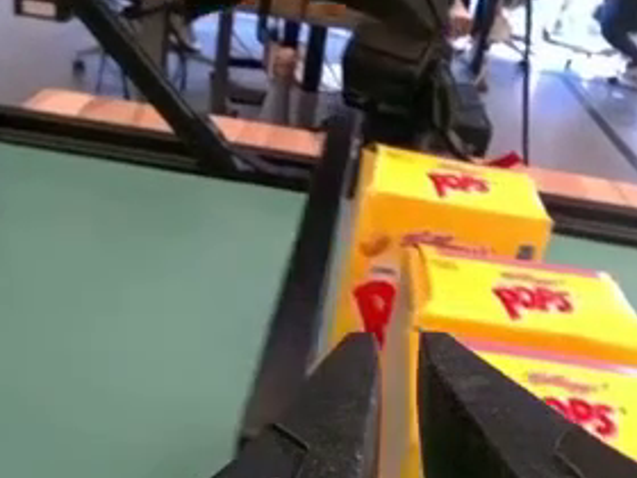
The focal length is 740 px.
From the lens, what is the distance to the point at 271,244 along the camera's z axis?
53.4 cm

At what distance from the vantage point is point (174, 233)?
20.73 inches

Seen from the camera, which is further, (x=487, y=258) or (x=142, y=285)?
(x=142, y=285)

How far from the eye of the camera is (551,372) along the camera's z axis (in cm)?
17.5

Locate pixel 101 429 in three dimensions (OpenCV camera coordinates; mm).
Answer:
(-105, 92, 361)

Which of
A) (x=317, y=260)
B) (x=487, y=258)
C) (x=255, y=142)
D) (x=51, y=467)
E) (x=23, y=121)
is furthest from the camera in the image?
(x=255, y=142)

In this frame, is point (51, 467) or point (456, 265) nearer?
point (456, 265)

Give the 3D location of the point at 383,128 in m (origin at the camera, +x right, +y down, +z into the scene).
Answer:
(0.053, -0.090, 0.607)

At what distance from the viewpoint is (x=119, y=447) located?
355 millimetres

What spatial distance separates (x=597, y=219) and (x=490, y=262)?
46.9 centimetres

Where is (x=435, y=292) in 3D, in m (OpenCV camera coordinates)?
(0.031, 0.014, 0.196)

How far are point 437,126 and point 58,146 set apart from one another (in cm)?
31.3

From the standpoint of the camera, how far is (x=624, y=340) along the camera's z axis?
0.638 ft

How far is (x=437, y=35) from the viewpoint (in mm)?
299

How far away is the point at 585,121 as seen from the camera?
11.874 feet

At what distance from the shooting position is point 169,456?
13.97 inches

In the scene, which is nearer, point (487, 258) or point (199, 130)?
point (487, 258)

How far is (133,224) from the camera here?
0.527 m

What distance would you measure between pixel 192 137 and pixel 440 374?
0.538 metres

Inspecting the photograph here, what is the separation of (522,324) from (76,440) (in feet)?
0.804

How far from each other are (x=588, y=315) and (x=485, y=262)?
0.109ft

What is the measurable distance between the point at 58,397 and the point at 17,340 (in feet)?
0.165

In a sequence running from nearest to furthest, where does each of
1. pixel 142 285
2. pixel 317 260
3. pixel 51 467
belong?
1. pixel 317 260
2. pixel 51 467
3. pixel 142 285
